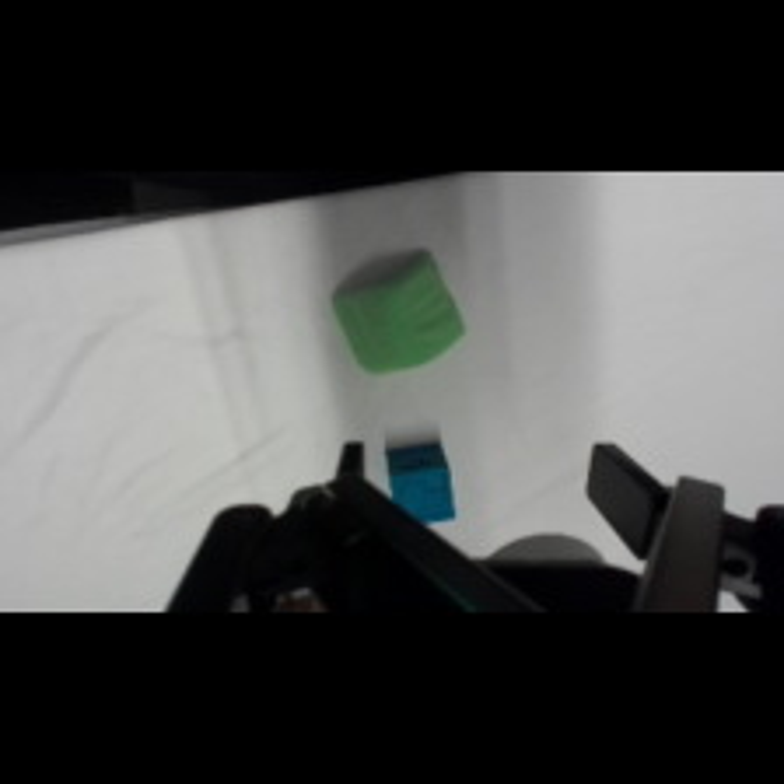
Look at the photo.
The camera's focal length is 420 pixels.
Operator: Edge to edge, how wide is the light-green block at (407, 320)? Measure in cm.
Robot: 9.6 cm
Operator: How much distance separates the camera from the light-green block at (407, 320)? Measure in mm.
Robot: 352 mm
